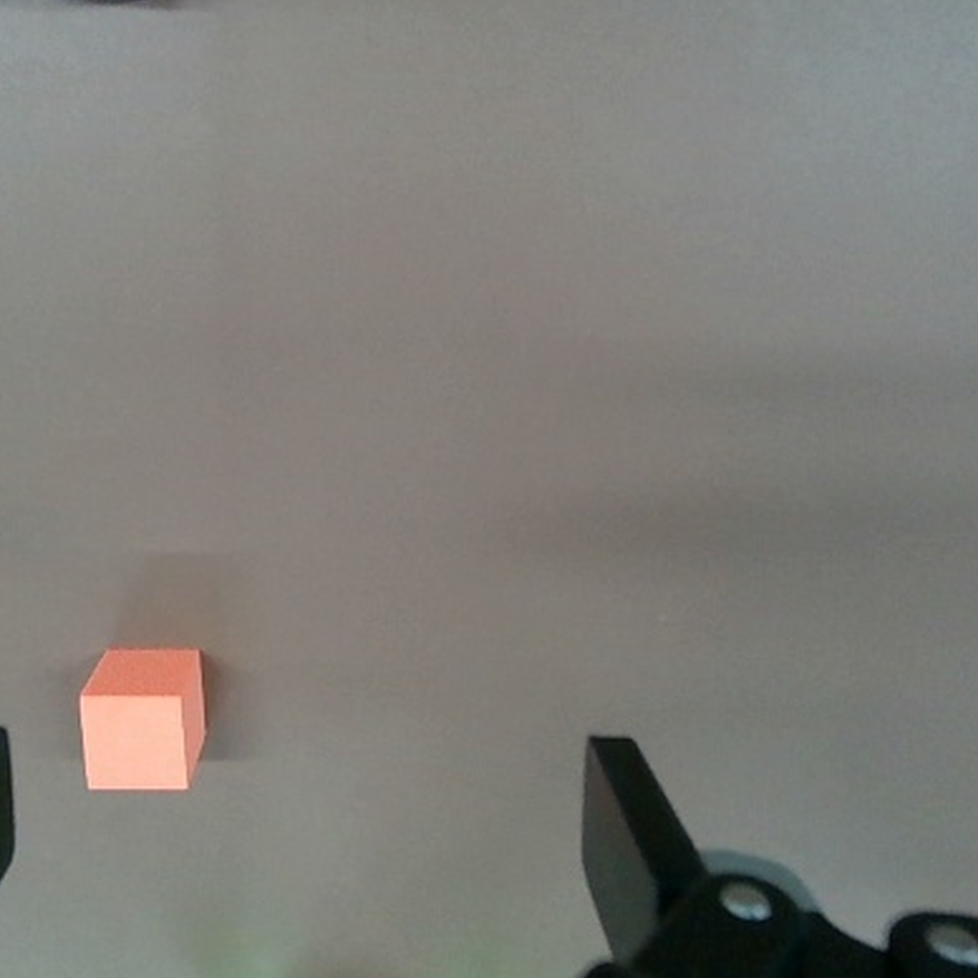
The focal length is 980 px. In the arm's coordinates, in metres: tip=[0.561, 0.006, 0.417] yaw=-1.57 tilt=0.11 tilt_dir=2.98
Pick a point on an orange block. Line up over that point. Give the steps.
Orange block: pixel (144, 724)
Where the gripper would land: (358, 345)
Offset right in the image: about -0.127 m
Offset up in the image: about -0.215 m
Image right, in the arm's axes = (cos(yaw), sin(yaw)) = (cos(-1.57), sin(-1.57)) = (0.001, -1.000)
Image up, in the arm's axes = (-sin(yaw), cos(yaw)) = (1.000, 0.001)
Move = offset right * image right + offset up * image up = -0.127 * (0.001, -1.000) + (-0.215) * (1.000, 0.001) = (-0.215, 0.127) m
Target = tip + move = (0.561, 0.006) + (-0.215, 0.127) = (0.346, 0.133) m
Distance to move = sqrt((-0.215)^2 + 0.127^2) = 0.250 m
Lined up already (within 0.02 m)? 0.250 >= 0.02, so no
